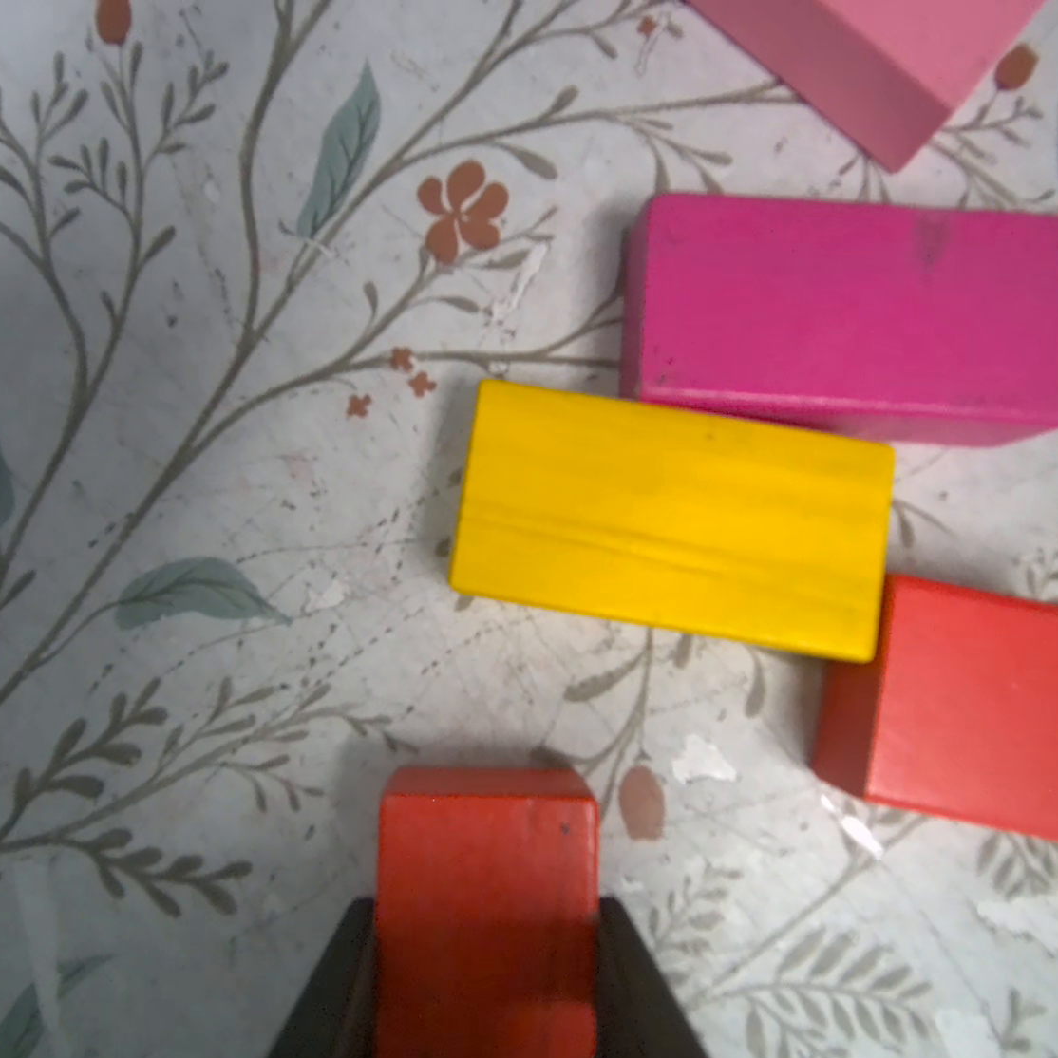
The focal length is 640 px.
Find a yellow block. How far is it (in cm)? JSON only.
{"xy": [671, 517], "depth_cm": 8.7}
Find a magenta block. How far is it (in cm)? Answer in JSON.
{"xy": [850, 315], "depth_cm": 8.9}
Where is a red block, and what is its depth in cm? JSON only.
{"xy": [483, 840], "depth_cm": 8.3}
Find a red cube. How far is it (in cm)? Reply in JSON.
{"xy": [969, 709], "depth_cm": 8.5}
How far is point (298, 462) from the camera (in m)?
0.102
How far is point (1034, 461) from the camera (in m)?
0.100
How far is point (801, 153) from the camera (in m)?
0.104
